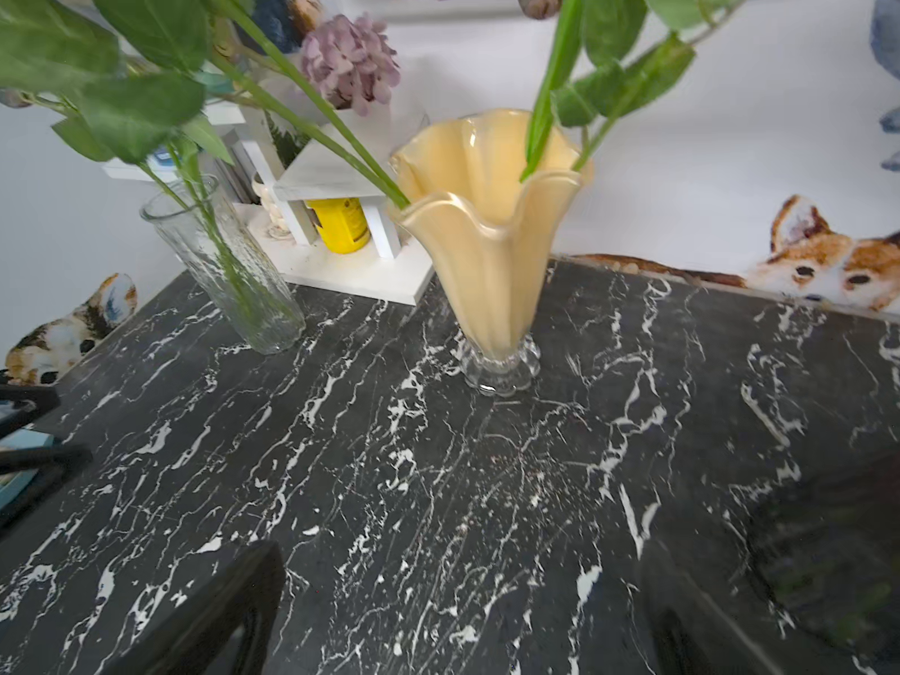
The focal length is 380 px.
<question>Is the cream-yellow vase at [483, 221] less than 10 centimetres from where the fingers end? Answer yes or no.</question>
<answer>no</answer>
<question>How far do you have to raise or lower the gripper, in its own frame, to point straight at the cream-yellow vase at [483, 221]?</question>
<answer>up 4.6 centimetres</answer>
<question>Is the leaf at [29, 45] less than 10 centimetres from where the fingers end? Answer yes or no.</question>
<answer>no</answer>
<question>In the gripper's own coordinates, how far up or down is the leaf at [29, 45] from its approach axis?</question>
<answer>up 11.4 centimetres</answer>
